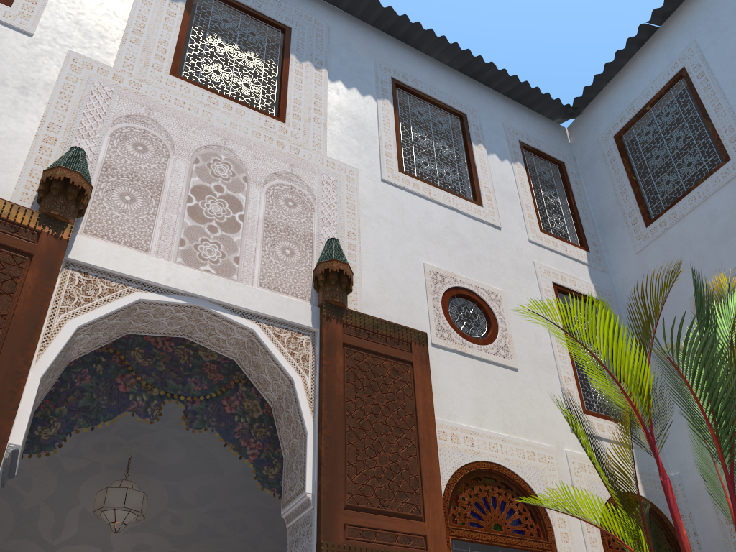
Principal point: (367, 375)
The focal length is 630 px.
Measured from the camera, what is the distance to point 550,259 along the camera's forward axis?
4.22 m

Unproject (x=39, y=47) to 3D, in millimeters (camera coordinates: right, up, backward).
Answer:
(-1535, 1533, -2938)

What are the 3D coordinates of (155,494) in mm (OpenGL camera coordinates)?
(-1526, -852, -4522)

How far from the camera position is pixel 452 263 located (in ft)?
12.0

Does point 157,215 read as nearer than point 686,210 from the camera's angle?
Yes

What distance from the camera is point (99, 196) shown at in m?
2.68

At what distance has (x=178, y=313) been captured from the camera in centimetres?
268

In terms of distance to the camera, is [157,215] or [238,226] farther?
[238,226]

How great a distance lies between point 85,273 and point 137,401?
1.81 feet

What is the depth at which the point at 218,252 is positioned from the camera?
2.85 meters

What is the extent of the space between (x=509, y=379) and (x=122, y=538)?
280 cm

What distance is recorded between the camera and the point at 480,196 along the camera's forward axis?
13.7ft

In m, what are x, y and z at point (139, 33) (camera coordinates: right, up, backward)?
(-1.20, 1.80, -3.31)

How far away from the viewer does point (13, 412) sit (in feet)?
6.66

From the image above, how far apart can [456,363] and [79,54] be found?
2381 millimetres

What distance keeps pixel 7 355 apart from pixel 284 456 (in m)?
1.16

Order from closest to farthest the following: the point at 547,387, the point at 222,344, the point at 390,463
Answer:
the point at 390,463, the point at 222,344, the point at 547,387

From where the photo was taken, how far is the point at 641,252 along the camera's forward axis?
4.31 m

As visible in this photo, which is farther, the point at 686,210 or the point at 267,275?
the point at 686,210

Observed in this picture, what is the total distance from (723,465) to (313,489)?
1.52 metres

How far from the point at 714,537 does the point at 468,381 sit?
5.23 ft

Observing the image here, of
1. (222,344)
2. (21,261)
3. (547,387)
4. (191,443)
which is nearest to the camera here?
(21,261)

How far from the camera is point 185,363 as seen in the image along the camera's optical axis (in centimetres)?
281
